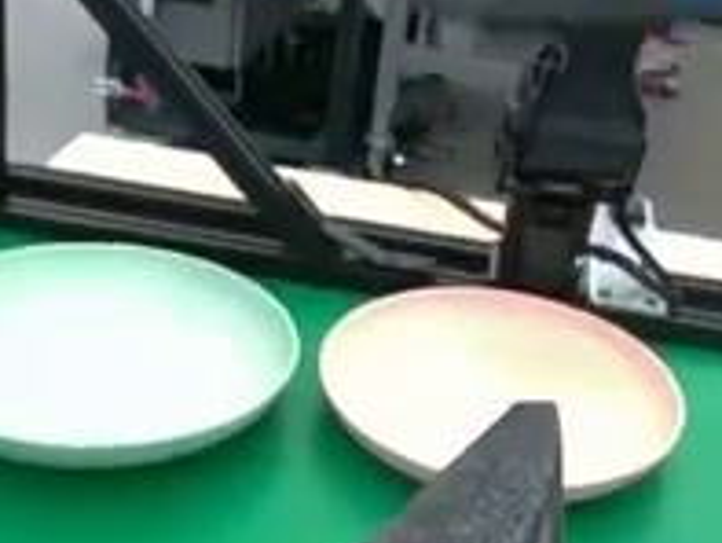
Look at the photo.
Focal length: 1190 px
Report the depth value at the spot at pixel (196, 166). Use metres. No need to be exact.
0.85 metres.
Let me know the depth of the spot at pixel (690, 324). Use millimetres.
710 millimetres, roughly.
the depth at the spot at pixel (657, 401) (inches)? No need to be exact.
It's about 24 inches away.
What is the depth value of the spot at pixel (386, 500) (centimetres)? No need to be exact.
It's roughly 55 centimetres from the lens.
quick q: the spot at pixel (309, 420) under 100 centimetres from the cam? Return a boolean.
true
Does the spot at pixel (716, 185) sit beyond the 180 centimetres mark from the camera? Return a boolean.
true
